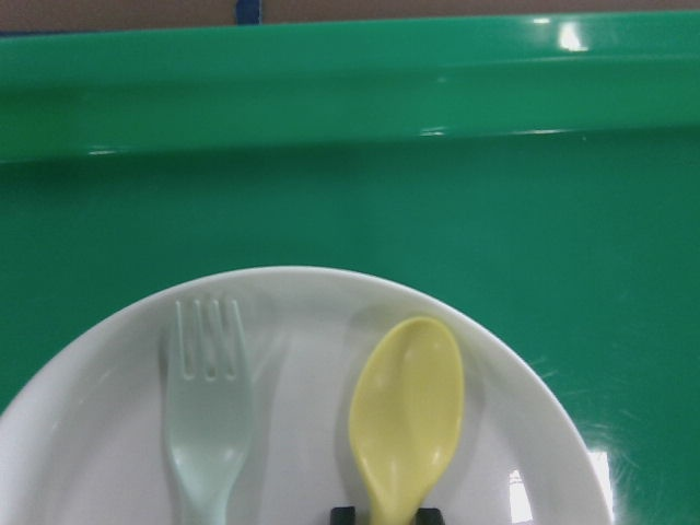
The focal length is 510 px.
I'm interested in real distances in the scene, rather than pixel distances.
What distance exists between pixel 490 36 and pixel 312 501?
0.141 m

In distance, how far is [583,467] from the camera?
141 millimetres

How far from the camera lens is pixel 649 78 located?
146 mm

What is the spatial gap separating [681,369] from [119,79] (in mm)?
188

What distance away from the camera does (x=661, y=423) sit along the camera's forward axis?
16.3 cm

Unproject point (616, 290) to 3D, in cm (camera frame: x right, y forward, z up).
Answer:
(8.6, 16.5, -0.8)

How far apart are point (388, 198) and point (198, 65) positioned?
0.221 feet

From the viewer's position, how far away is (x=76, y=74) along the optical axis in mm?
129

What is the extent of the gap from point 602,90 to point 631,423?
0.343ft

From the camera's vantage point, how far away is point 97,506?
0.478 feet

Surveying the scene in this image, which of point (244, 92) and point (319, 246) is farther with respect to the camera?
point (319, 246)

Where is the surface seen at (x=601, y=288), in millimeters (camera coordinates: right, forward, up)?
(81, 164, -8)

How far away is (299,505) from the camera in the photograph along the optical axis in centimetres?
15.0

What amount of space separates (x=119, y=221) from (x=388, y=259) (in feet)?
0.277

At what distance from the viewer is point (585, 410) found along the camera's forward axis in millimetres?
162

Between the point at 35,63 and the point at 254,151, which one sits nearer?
the point at 35,63

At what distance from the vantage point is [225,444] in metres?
0.147

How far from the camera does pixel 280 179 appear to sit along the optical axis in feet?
0.527

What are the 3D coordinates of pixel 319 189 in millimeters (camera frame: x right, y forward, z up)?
(-10, 161, 24)

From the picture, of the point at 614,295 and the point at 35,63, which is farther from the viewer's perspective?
the point at 614,295
